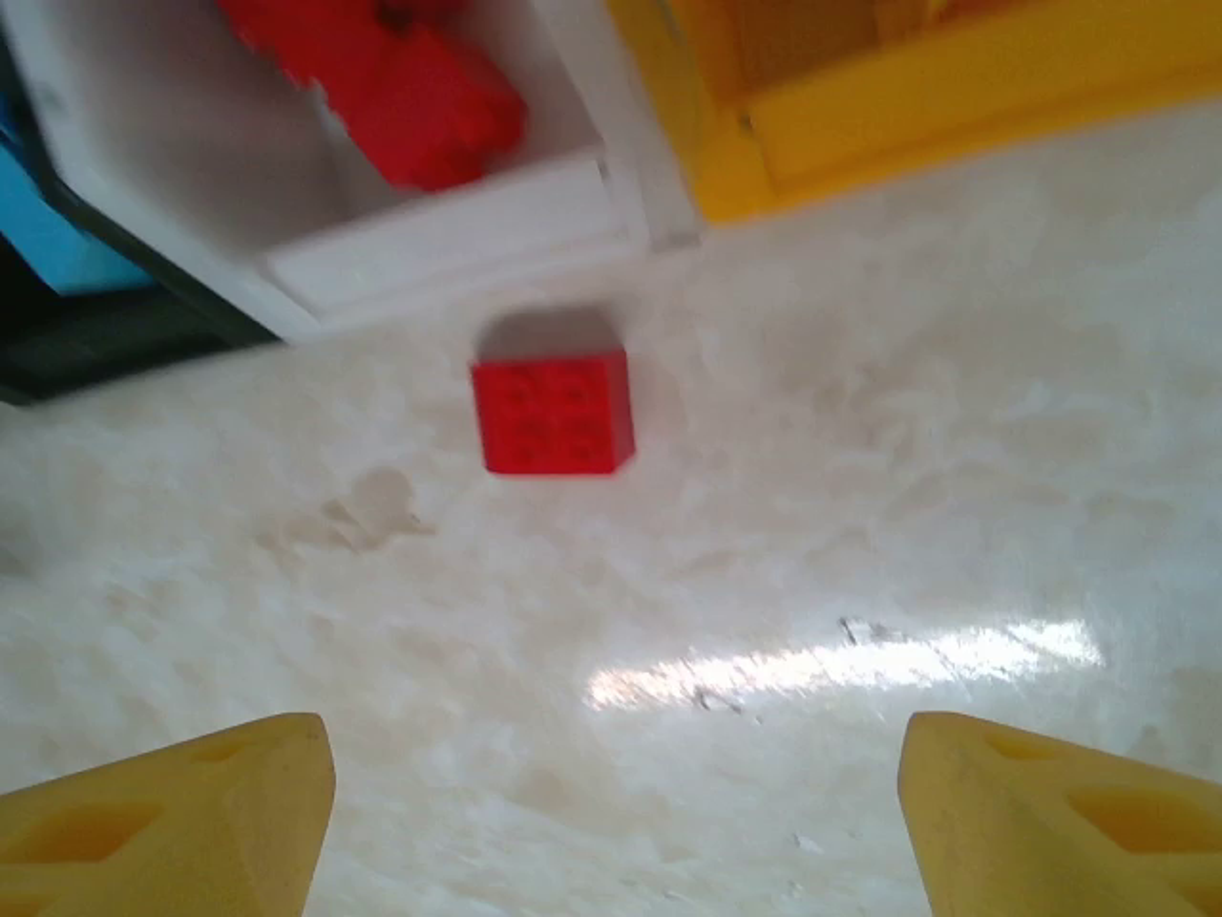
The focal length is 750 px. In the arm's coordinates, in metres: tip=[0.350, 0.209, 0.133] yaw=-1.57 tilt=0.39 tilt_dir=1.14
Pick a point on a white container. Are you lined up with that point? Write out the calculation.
White container: at (449, 239)
Going straight down, the gripper lands at: (773, 473)
Gap right in the image ~ -0.070 m
Gap up in the image ~ 0.062 m
Image right, in the arm's axes = (cos(yaw), sin(yaw)) = (cos(-1.57), sin(-1.57)) = (0.001, -1.000)
Image up, in the arm's axes = (-sin(yaw), cos(yaw)) = (1.000, 0.001)
Move = gap right * image right + gap up * image up = -0.070 * (0.001, -1.000) + 0.062 * (1.000, 0.001) = (0.062, 0.070) m
New position = tip + move = (0.350, 0.209) + (0.062, 0.070) = (0.412, 0.279) m
Distance to move = sqrt(0.062**2 + 0.070**2) = 0.094 m
Lined up (within 0.02 m)? 0.094 >= 0.02, so no
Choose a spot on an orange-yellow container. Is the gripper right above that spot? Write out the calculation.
Orange-yellow container: at (898, 106)
Going straight down, the gripper lands at: (773, 473)
Gap right in the image ~ 0.024 m
Gap up in the image ~ 0.085 m
Image right, in the arm's axes = (cos(yaw), sin(yaw)) = (cos(-1.57), sin(-1.57)) = (0.001, -1.000)
Image up, in the arm's axes = (-sin(yaw), cos(yaw)) = (1.000, 0.001)
Move = gap right * image right + gap up * image up = 0.024 * (0.001, -1.000) + 0.085 * (1.000, 0.001) = (0.085, -0.024) m
New position = tip + move = (0.350, 0.209) + (0.085, -0.024) = (0.435, 0.185) m
Distance to move = sqrt(0.085**2 + (-0.024)**2) = 0.088 m
Lined up (within 0.02 m)? 0.088 >= 0.02, so no
